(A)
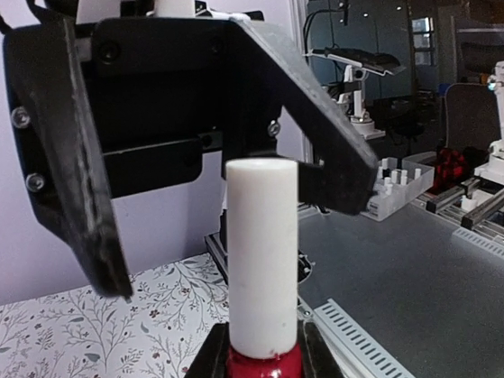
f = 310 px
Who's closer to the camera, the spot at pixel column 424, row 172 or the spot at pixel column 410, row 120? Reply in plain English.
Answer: Weighing the spot at pixel column 424, row 172 against the spot at pixel column 410, row 120 for camera distance, the nearer is the spot at pixel column 424, row 172.
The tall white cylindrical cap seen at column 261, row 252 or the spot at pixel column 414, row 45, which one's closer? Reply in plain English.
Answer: Of the spot at pixel column 414, row 45 and the tall white cylindrical cap seen at column 261, row 252, nearest the camera position is the tall white cylindrical cap seen at column 261, row 252.
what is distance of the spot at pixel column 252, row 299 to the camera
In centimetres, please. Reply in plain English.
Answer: The spot at pixel column 252, row 299 sits 6.1 cm from the camera.
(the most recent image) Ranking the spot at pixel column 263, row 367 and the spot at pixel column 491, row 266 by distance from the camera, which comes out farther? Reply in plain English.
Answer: Of the spot at pixel column 263, row 367 and the spot at pixel column 491, row 266, the one farther from the camera is the spot at pixel column 491, row 266.
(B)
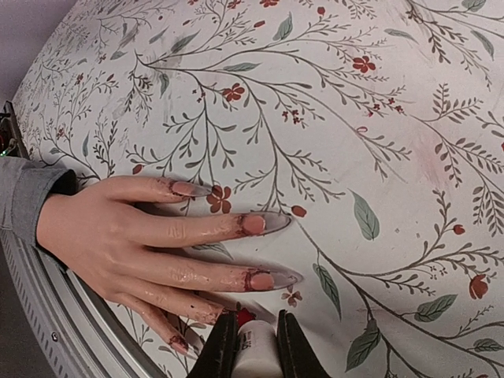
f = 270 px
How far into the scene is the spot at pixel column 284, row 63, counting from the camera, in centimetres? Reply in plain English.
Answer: The camera sees the spot at pixel column 284, row 63 at a depth of 16.6 cm.
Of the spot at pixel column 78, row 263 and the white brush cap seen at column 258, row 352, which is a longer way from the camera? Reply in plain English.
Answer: When the spot at pixel column 78, row 263 and the white brush cap seen at column 258, row 352 are compared by camera distance, the farther is the spot at pixel column 78, row 263.
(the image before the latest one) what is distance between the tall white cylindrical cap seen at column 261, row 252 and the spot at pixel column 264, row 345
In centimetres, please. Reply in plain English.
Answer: A straight line from the tall white cylindrical cap seen at column 261, row 252 to the spot at pixel column 264, row 345 would be 2.3 cm long.
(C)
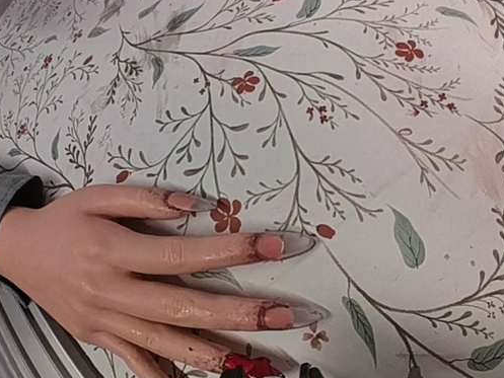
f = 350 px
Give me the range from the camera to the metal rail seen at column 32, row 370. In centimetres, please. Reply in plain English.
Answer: The estimated depth of the metal rail seen at column 32, row 370 from the camera is 19.1 cm.
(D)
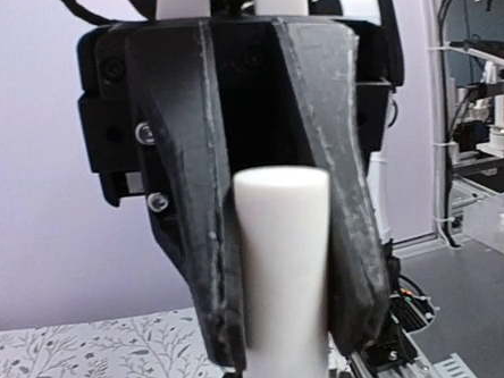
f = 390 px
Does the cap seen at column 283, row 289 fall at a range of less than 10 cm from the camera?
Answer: Yes
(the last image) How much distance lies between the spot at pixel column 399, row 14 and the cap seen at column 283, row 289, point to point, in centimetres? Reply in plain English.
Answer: A straight line from the spot at pixel column 399, row 14 to the cap seen at column 283, row 289 would be 69.2 cm long.
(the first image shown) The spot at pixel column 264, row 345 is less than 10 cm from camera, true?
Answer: Yes
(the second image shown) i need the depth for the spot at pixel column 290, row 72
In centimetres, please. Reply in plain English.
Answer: The distance from the camera to the spot at pixel column 290, row 72 comes out to 16.3 cm.
